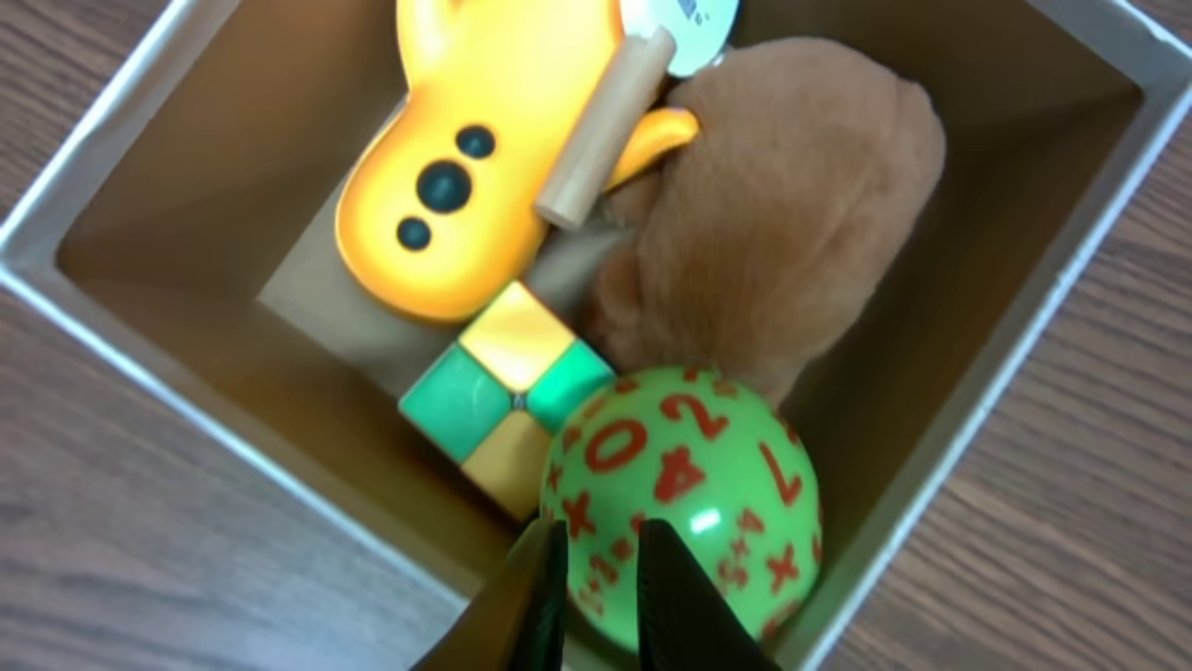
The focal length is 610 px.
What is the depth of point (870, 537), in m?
0.130
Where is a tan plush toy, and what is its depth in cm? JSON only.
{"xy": [772, 217], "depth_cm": 14.0}
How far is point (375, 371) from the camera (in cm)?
22.1
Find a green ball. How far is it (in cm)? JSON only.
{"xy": [677, 450], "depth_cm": 11.8}
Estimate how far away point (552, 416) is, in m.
0.169
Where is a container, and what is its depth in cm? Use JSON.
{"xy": [162, 252], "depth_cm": 15.8}
